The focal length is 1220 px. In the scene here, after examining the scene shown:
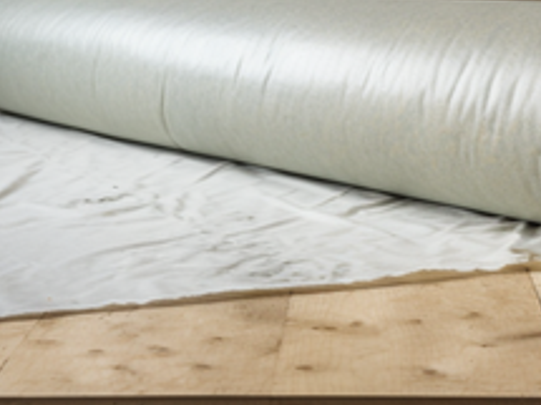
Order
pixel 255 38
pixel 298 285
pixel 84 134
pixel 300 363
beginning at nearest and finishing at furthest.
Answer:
1. pixel 300 363
2. pixel 298 285
3. pixel 255 38
4. pixel 84 134

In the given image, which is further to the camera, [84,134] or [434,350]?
[84,134]

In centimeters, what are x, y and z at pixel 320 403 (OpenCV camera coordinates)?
(6, 25, 156)

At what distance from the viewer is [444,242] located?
237 cm

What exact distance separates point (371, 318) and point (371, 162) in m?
0.86

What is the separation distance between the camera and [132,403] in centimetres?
159

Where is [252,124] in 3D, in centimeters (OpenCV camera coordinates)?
(-4, -19, 300)

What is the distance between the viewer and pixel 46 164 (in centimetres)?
326

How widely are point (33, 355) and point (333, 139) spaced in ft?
3.87

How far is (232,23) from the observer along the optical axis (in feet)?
10.4

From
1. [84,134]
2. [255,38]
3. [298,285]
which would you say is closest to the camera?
[298,285]

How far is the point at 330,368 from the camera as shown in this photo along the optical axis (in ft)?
5.47

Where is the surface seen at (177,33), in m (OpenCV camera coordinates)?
(-0.25, -0.45, 3.30)

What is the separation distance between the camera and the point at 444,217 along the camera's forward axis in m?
2.61

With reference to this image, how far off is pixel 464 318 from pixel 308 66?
111cm

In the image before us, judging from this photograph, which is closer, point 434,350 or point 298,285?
point 434,350

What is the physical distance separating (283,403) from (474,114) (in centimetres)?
104

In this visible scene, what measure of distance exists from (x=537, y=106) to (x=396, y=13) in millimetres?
608

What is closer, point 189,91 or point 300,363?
point 300,363

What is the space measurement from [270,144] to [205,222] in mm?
456

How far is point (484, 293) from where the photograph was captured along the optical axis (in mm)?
2032

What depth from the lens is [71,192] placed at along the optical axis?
115 inches

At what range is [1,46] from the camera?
3.89 m
